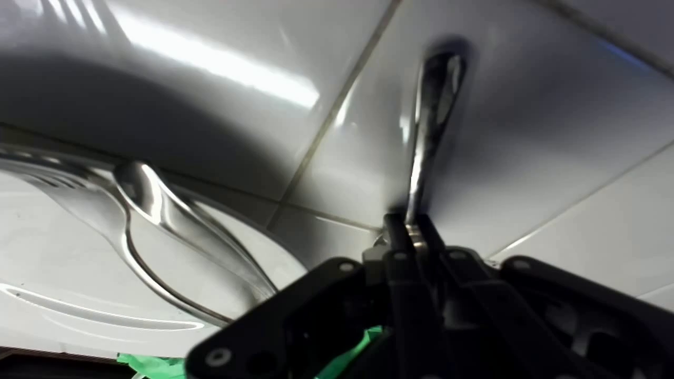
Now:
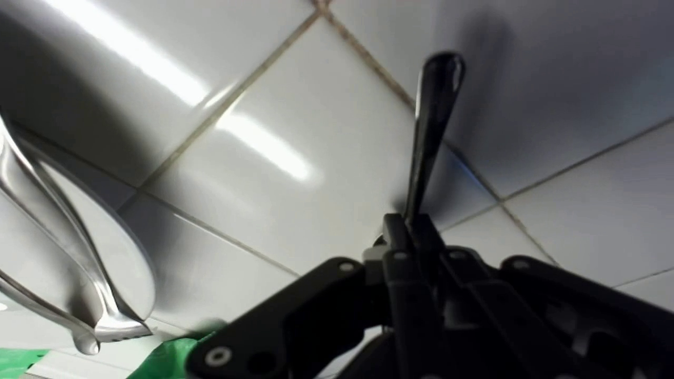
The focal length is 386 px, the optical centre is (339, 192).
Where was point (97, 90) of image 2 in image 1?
[222, 119]
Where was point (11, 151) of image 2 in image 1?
[169, 199]
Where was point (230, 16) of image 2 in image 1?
out of view
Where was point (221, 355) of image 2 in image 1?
on the gripper
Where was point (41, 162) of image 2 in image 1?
[197, 202]
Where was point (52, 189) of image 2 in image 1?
[212, 224]
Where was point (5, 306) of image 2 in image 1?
[202, 324]
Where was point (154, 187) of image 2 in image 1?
[293, 196]
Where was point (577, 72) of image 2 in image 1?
out of view
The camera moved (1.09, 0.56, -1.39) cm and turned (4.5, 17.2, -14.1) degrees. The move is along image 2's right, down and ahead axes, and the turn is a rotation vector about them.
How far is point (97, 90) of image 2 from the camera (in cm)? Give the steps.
Match in image 1: (222, 119)
Lens distortion: small
Corrected for the turn = (222, 119) rotated by (-4.5, -17.2, 14.1) degrees = (105, 97)
Parallax in x = 105 - 97 = 8 px, too small to triangulate
Depth by eye ≈ 13.0 cm
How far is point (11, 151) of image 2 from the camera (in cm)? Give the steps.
Match in image 1: (169, 199)
Lens distortion: small
Corrected for the turn = (169, 199) rotated by (-4.5, -17.2, 14.1) degrees = (5, 167)
Parallax in y = 167 - 151 = 16 px
Pixels from centre = 167 - 192 = -25 px
Depth = (focal length * move down - pixels from centre * move ahead) / parallax = (386 * 0.56 - (-25) * (-1.39)) / 16 = (216.16 - 34.75) / 16 = 181.41 / 16 = 11.3 cm
